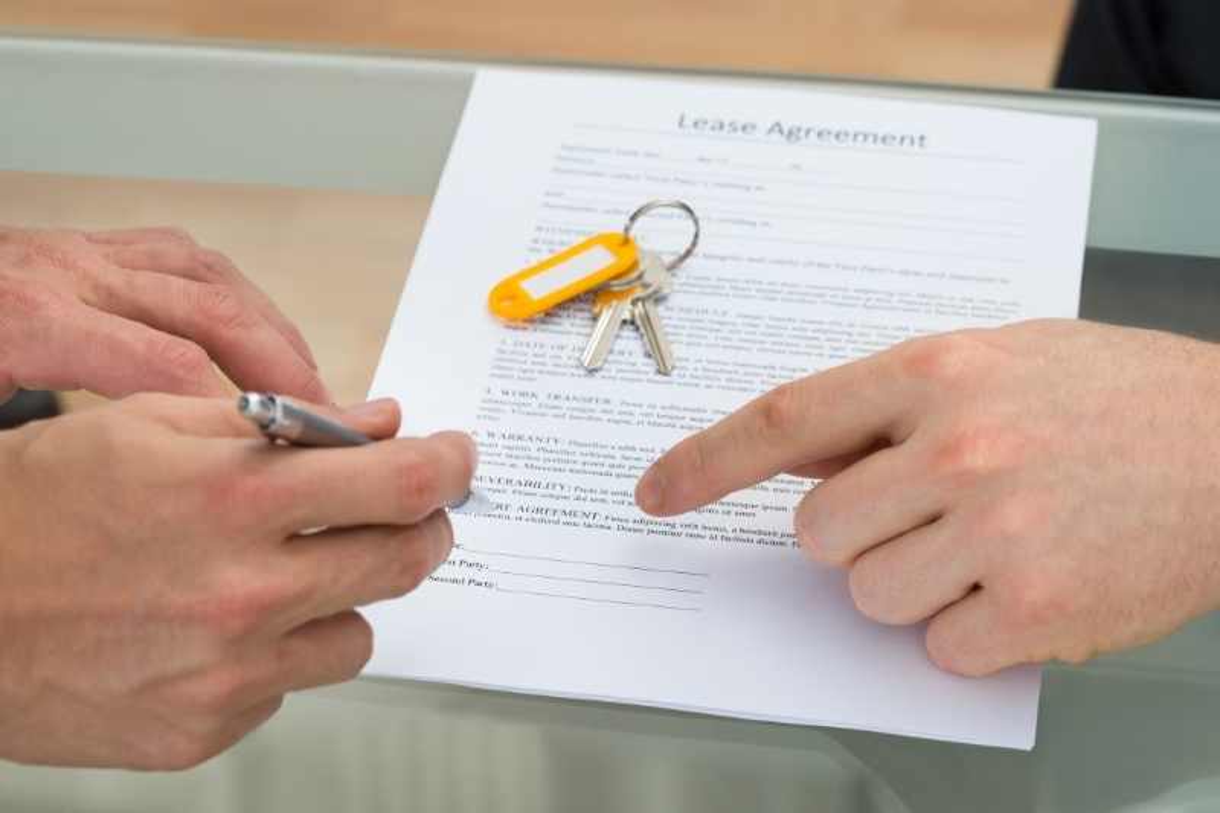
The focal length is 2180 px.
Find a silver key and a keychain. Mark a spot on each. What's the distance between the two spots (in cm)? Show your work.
Silver key: pixel (651, 313), depth ≈ 71.1 cm
Keychain: pixel (610, 282), depth ≈ 71.8 cm
Gap across the image ≈ 1.7 cm
Depth gap = 71.8 - 71.1 = 0.7 cm
Straight-line distance = √(gap across the image² + depth gap²) = √(1.7² + 0.7²) = 1.8 cm
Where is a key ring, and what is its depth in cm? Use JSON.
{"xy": [670, 263], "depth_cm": 72.7}
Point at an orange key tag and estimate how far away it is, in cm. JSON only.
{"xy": [563, 276], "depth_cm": 71.4}
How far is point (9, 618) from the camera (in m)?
0.575
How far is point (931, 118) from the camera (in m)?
0.763
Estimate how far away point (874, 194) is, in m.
0.741
